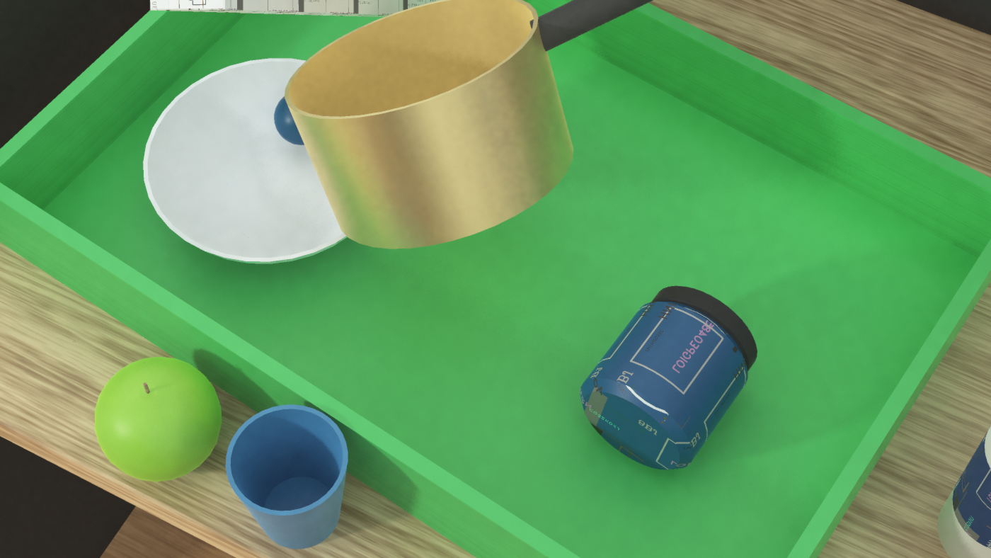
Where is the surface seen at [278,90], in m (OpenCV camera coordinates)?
(-0.161, -0.140, 1.171)

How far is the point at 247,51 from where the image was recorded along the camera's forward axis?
48.17 inches

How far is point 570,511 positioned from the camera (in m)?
1.020

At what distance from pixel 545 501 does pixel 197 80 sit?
43.6 centimetres

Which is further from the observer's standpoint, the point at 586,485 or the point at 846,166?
the point at 846,166

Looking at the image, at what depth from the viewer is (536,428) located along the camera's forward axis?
41.38 inches

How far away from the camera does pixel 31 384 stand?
3.515 ft

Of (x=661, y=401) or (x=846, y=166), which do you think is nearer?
(x=661, y=401)

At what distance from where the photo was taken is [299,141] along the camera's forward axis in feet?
3.754

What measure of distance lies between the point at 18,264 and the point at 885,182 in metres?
0.621

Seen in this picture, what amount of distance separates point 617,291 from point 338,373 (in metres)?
0.203

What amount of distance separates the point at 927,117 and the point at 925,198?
0.357 ft

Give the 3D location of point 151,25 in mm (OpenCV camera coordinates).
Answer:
(-249, -183, 1143)

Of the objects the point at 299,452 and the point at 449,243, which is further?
the point at 449,243

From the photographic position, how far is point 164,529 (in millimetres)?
1781

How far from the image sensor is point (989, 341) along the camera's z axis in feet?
3.580

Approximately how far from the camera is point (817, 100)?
110.8 cm
